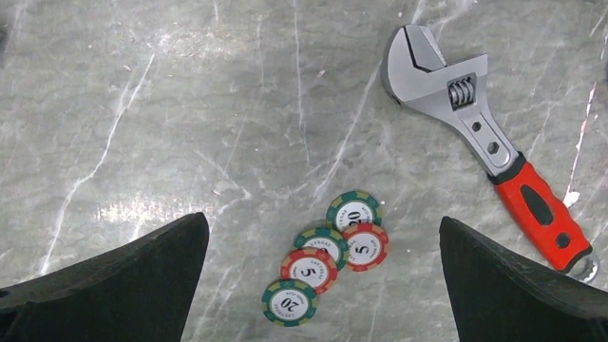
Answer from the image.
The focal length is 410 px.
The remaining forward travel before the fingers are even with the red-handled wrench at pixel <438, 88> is 12.8 cm.
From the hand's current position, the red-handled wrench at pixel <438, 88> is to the right.
